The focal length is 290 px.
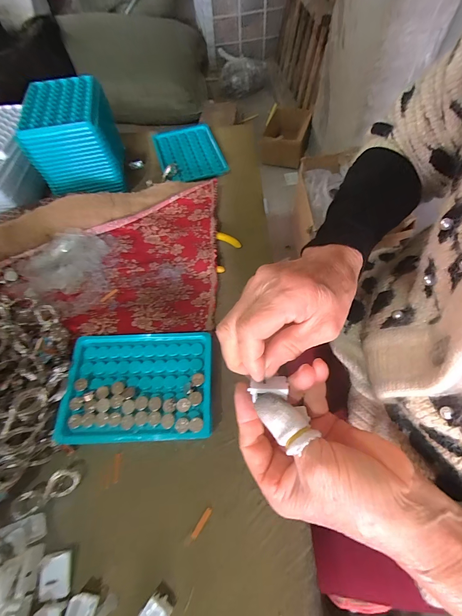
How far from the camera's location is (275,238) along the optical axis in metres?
1.279

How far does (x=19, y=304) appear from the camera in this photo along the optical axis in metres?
0.325

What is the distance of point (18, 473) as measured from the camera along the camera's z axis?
0.230 m

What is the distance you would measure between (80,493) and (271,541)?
0.523 feet

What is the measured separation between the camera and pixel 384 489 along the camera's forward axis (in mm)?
164

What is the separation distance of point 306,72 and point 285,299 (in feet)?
6.755

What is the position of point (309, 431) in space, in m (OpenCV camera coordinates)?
(0.051, 0.080, 0.186)

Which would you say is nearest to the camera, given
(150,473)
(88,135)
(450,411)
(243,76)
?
(450,411)

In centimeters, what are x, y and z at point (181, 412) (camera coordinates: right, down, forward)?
(-4.2, 9.0, 24.8)

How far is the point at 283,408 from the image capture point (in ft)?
0.637

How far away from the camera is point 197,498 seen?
0.774 feet

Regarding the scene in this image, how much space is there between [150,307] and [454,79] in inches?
12.86

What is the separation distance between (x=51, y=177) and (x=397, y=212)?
0.420 metres

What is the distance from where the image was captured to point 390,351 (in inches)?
8.30

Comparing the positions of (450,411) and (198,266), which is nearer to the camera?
(450,411)

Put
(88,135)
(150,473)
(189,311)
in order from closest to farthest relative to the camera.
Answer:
(150,473) → (189,311) → (88,135)

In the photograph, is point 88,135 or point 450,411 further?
point 88,135

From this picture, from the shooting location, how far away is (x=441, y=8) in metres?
0.786

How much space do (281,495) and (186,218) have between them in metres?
0.314

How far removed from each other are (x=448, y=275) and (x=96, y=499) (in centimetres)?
31.4

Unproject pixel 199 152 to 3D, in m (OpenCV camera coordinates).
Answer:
(-0.050, -0.248, 0.460)

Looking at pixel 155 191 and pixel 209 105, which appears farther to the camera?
pixel 209 105

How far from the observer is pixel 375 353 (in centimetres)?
22.0
